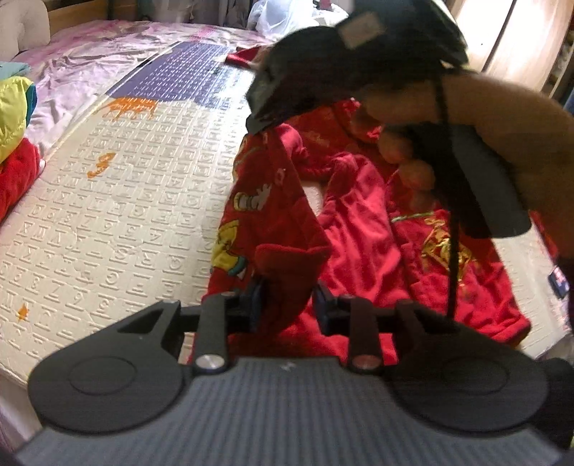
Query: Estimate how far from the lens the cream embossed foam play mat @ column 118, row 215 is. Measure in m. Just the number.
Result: 0.222
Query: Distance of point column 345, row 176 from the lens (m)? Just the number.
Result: 0.314
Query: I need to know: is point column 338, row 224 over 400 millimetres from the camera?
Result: no
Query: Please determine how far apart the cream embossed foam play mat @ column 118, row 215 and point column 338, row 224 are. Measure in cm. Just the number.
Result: 22.6
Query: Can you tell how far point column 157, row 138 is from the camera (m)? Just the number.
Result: 0.313
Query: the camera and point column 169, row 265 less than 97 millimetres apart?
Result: no
